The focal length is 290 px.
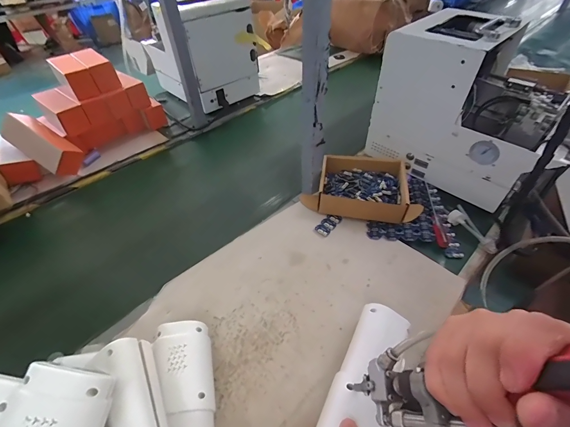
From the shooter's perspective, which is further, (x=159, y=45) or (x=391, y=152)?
(x=159, y=45)

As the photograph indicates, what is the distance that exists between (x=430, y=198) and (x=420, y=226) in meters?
0.078

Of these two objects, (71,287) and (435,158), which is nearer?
(435,158)

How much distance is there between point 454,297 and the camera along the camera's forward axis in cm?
44.7

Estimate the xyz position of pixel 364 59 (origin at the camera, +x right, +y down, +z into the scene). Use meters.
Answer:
(0.346, -0.672, 1.266)

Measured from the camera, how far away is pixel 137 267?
0.831 meters

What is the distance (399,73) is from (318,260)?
38.5 cm

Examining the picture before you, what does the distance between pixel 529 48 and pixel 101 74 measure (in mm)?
1638

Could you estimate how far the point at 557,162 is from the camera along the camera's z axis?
18.14 inches

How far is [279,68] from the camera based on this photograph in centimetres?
113.7

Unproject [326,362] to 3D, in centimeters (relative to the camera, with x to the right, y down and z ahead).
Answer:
(5.8, 20.6, 40.4)

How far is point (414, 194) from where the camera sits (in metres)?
0.612

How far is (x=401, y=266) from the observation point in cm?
49.7

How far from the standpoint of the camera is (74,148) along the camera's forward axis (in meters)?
0.689

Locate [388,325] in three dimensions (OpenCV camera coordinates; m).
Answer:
(0.135, 0.147, 0.382)

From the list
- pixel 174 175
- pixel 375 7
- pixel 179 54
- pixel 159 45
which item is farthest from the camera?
pixel 375 7

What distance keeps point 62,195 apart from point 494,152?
2.993ft

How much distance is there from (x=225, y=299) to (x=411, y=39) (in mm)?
539

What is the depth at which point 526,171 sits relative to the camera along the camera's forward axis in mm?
494

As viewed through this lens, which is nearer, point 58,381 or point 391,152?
point 58,381

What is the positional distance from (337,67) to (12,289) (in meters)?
1.290

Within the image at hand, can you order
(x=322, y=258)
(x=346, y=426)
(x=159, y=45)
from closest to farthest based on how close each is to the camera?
1. (x=346, y=426)
2. (x=322, y=258)
3. (x=159, y=45)

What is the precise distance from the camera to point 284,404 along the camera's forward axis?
0.367m
